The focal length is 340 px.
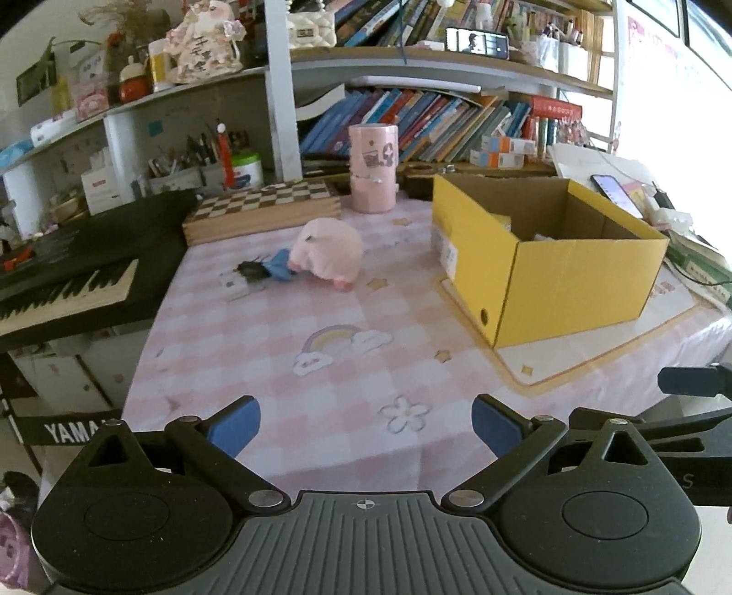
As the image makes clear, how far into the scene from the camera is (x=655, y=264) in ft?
0.968

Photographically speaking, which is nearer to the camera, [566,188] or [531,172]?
[566,188]

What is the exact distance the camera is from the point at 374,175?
0.575 m

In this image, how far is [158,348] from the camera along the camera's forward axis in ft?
1.122

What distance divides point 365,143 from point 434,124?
31.2 centimetres

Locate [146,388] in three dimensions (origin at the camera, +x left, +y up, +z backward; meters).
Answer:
(0.228, -0.075, -0.294)

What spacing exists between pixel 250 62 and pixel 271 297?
1.781 ft

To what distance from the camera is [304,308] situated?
0.392 m

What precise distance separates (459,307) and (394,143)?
0.353 metres

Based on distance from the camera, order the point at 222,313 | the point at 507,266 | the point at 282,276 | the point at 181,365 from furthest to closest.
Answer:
the point at 282,276 → the point at 222,313 → the point at 181,365 → the point at 507,266

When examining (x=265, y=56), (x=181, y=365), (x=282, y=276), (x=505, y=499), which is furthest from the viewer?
(x=265, y=56)

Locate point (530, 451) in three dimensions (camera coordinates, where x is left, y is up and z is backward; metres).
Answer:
(-0.041, -0.034, -0.075)

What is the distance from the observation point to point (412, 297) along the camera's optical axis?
402mm

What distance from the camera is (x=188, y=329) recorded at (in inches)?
14.52

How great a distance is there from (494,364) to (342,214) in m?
0.424

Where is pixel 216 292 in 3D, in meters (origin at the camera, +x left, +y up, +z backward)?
(0.204, 0.031, -0.430)

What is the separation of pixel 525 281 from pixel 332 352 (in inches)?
7.63

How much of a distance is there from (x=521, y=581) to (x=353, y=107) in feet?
2.715

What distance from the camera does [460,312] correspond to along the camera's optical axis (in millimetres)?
377

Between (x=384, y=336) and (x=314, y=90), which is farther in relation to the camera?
(x=314, y=90)

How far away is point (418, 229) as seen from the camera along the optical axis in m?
0.556

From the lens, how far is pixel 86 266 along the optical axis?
474mm
